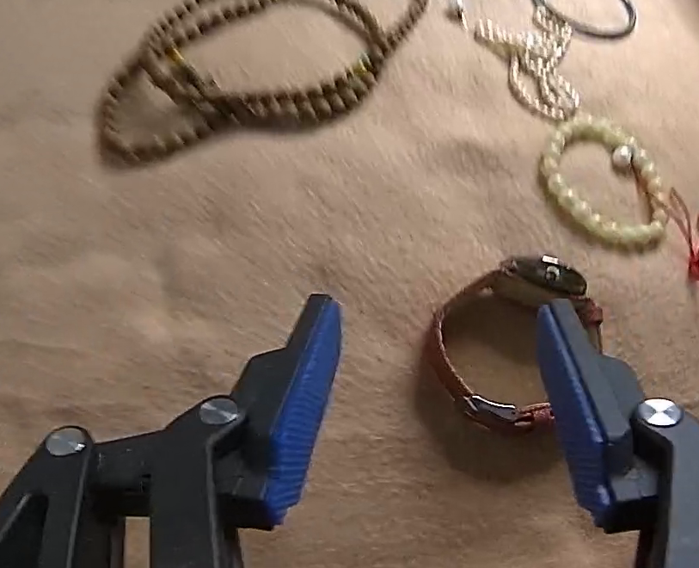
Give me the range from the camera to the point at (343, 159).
19.6 centimetres
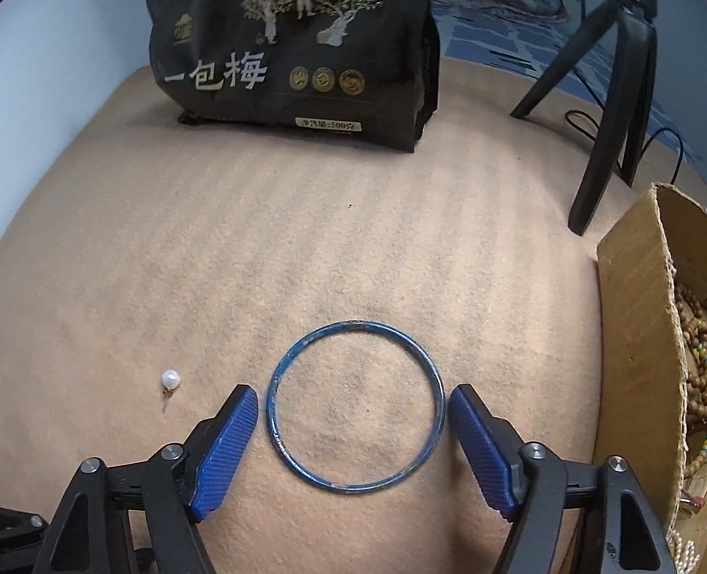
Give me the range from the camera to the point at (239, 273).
14.6 centimetres
